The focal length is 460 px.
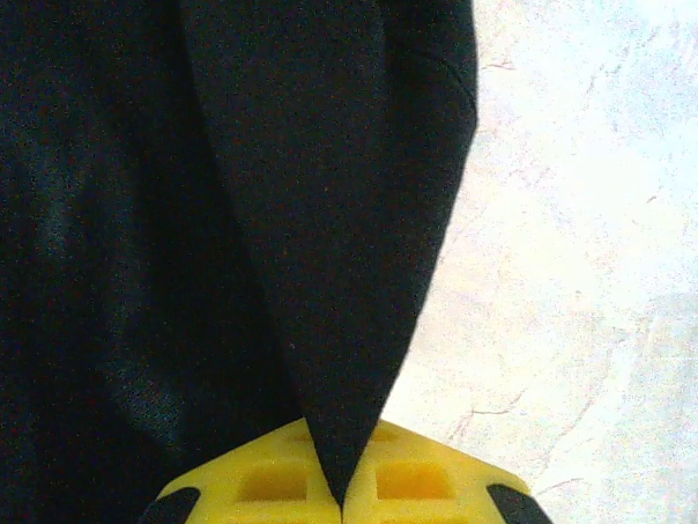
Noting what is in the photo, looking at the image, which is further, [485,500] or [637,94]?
[637,94]

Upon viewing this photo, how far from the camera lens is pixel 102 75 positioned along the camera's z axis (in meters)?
0.12

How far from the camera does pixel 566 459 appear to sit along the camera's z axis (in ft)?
0.55

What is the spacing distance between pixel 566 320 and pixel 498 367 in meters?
0.04

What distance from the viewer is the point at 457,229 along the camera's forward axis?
16.8 cm

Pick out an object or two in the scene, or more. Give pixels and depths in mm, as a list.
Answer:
- shirt [322, 219]: 119 mm
- pale table [586, 219]: 208 mm

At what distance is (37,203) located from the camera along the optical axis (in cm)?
10.1

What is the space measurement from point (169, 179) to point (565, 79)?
20.1cm

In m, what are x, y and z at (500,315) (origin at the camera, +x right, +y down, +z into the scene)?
(0.056, 0.020, 0.169)

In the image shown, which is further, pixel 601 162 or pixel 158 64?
pixel 601 162

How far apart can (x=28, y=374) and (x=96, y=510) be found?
3.3 cm

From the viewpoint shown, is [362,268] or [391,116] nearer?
[362,268]

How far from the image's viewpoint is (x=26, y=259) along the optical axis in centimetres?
9.8

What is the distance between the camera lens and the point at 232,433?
106 millimetres

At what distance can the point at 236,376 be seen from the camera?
4.30 inches

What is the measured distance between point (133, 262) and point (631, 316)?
20.8 cm

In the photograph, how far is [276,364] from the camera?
110 millimetres

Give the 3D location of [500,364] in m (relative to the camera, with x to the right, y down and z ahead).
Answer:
(0.055, 0.037, 0.163)
